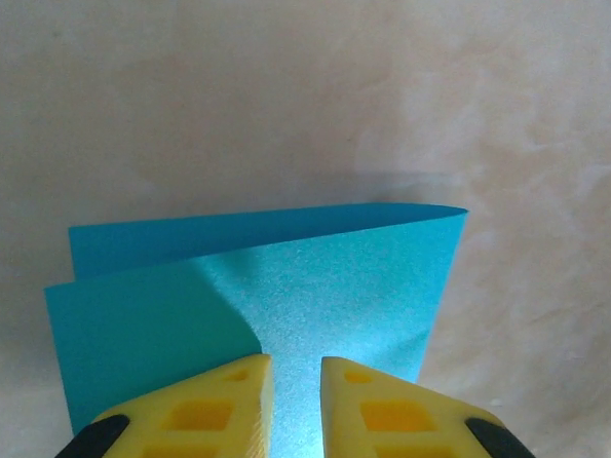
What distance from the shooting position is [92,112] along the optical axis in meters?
0.069

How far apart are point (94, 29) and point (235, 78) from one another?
25mm

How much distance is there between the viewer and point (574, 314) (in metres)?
0.189

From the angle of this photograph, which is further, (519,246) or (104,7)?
(519,246)

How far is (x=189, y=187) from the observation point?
82 mm

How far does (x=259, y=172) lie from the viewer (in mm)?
88

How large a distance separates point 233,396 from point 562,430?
0.259m

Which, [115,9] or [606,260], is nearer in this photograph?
[115,9]

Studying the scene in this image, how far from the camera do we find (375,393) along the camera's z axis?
7.2cm

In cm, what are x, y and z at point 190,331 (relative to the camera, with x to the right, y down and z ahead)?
(-2.2, 2.0, 7.8)

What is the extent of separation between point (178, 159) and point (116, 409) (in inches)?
1.81

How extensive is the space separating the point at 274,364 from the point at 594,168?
13.5 centimetres

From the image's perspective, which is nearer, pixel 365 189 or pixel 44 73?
pixel 44 73

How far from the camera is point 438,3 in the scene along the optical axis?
0.301 ft

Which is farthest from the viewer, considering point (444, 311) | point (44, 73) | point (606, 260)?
point (606, 260)

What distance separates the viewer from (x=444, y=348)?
0.149 metres

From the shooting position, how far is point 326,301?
0.318ft

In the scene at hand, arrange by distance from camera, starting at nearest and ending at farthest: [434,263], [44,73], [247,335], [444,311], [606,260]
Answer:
[44,73] → [247,335] → [434,263] → [444,311] → [606,260]

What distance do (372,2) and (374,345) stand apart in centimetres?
8.6

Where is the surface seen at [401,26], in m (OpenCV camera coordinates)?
(0.021, -0.045, 0.090)

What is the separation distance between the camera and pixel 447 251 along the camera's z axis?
0.115 meters

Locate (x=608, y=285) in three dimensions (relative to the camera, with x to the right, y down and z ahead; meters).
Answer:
(0.143, 0.027, 0.193)

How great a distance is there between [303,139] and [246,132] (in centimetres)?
1.3
